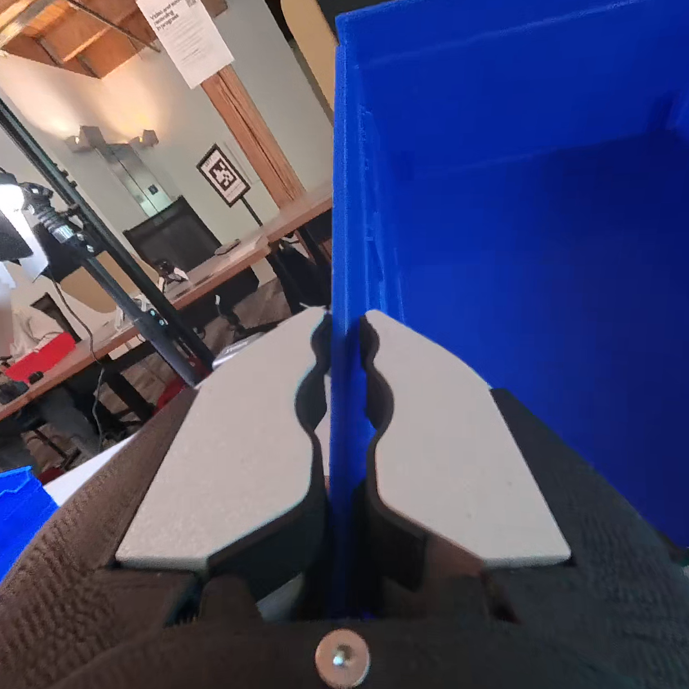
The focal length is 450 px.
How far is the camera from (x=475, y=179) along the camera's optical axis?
297 millimetres

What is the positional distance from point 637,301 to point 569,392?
0.199ft

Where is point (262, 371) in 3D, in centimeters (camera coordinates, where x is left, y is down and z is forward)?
(1.8, 0.6, 10.0)

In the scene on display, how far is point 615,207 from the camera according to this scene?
0.833ft

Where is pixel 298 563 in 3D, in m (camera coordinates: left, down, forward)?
(0.007, 0.035, 0.072)

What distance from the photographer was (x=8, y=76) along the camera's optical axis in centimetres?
418.3

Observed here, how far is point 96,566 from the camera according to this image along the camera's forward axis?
0.205 feet

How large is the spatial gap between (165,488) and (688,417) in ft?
0.666

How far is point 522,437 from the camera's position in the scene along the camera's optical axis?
0.082 metres

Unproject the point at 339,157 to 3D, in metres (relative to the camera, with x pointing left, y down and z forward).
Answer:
(0.002, -0.073, 0.177)

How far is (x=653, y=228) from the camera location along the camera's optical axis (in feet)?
0.785

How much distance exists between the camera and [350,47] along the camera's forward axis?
248 millimetres

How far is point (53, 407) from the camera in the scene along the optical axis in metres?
2.175

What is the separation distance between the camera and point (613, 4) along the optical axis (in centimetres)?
23.5
